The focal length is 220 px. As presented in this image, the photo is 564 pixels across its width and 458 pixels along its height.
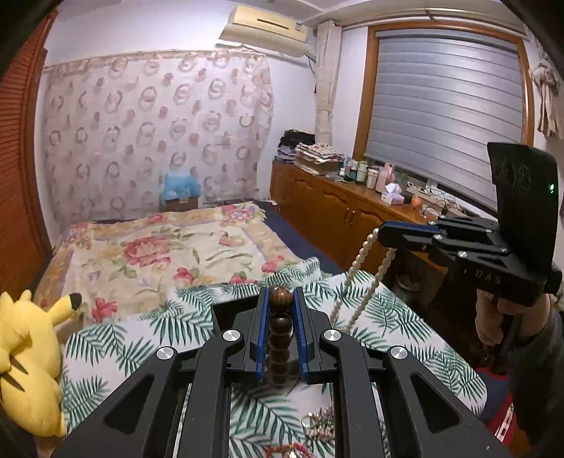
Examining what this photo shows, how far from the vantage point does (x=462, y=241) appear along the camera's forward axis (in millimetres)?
116

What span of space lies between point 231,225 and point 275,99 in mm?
1500

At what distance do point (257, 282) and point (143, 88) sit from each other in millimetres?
1843

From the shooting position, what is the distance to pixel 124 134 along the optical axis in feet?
4.34

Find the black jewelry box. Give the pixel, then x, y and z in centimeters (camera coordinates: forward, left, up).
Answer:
(225,311), at (31.5, 8.7, -11.0)

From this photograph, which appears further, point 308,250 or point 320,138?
point 320,138

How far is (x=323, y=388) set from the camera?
259mm

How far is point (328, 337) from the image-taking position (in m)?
0.08

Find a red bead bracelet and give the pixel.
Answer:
[285, 449]

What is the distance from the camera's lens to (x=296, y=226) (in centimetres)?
210.1

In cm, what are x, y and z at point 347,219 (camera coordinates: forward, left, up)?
(153.5, -48.0, 14.9)

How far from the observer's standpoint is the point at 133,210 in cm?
166.9

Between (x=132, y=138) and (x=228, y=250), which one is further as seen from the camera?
(x=132, y=138)

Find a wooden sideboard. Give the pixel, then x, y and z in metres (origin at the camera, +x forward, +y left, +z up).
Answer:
(345, 218), at (1.548, -0.470, 0.155)

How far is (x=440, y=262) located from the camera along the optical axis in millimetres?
124

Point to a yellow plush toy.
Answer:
[25,356]

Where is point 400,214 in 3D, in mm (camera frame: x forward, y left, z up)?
(1170, -720, 156)

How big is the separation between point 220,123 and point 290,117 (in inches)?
30.10

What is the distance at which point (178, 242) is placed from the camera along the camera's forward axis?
104.8 centimetres

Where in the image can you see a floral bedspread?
[158,250]

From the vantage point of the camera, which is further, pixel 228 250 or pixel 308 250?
pixel 308 250

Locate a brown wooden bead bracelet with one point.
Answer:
[281, 327]

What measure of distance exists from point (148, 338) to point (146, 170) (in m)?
1.83
